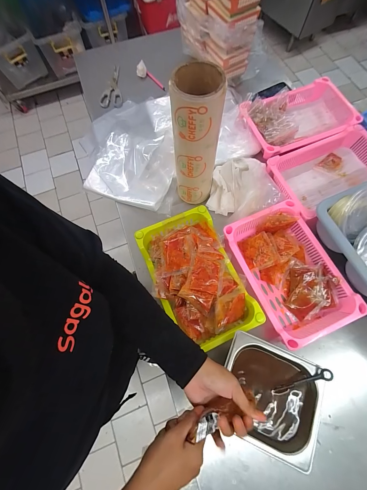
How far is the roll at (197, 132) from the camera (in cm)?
47.3
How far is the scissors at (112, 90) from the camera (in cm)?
75.8
